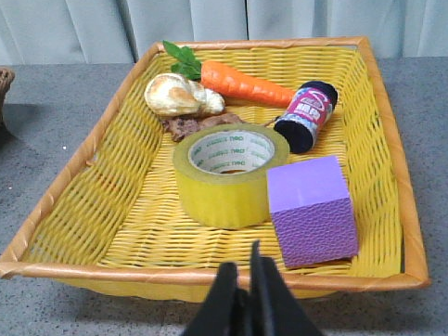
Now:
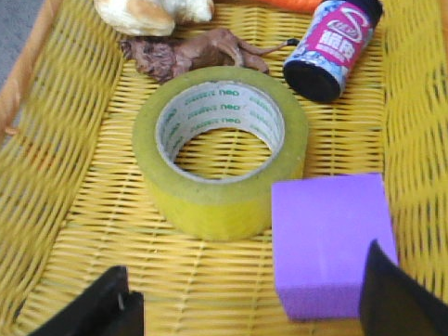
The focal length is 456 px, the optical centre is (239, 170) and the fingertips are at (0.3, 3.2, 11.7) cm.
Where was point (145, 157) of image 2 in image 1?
[181, 166]
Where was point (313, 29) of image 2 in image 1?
[291, 104]
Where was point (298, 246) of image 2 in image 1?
[284, 192]
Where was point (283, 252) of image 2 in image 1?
[275, 196]
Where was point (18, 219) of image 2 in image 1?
[91, 214]
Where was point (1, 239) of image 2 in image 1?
[81, 222]
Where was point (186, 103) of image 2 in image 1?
[208, 145]
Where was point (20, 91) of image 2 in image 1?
[96, 143]
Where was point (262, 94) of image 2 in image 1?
[259, 134]
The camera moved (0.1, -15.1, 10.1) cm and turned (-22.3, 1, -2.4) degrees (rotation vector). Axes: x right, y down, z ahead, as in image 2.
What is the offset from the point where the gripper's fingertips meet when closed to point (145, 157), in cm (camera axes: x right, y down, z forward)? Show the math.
Same point in image 1: (181, 166)
Lens distortion: small
With the camera's turn undone = (181, 166) rotated by (22.3, -1, 2.4) degrees = (172, -25)
Parallax in y = -25 − 157 = -182 px
Pixels from centre = -25 − 170 = -195 px
Depth = (focal length × move down − pixels from centre × move ahead) / parallax = (456 × (-15.1) − (-195) × 10.1) / (-182) = (-6885.6 − (-1969.5)) / (-182) = -4916.1 / (-182) = 27.0 cm
Right of the camera = (x − centre x) × depth / focal length = (145 − 239) × 27.0 / 456 = -5.6 cm
Down from the camera = (y − centre y) × depth / focal length = (157 − 170) × 27.0 / 456 = -0.8 cm
From the fingertips = (right, down, depth) − fingertips = (-5.6, -0.8, 27.0) − (0.3, 3.2, 11.7) = (-5.9, -4.0, 15.3) cm
If I closed now, would that point be between the fingertips? no
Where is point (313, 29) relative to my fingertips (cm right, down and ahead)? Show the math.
Same point in image 1: (291, 104)
Lens distortion: small
With the camera's turn undone = (291, 104) rotated by (22.3, -1, 2.4) degrees = (297, -96)
Parallax in y = -96 − 29 = -125 px
Pixels from centre = -96 − 170 = -266 px
Depth = (focal length × move down − pixels from centre × move ahead) / parallax = (456 × (-15.1) − (-266) × 10.1) / (-125) = (-6885.6 − (-2686.6)) / (-125) = -4199 / (-125) = 33.6 cm
Right of the camera = (x − centre x) × depth / focal length = (313 − 239) × 33.6 / 456 = 5.5 cm
Down from the camera = (y − centre y) × depth / focal length = (29 − 170) × 33.6 / 456 = -10.4 cm
From the fingertips = (right, down, depth) − fingertips = (5.5, -10.4, 33.6) − (0.3, 3.2, 11.7) = (5.2, -13.6, 21.9) cm
If I closed now, would that point be between the fingertips? no
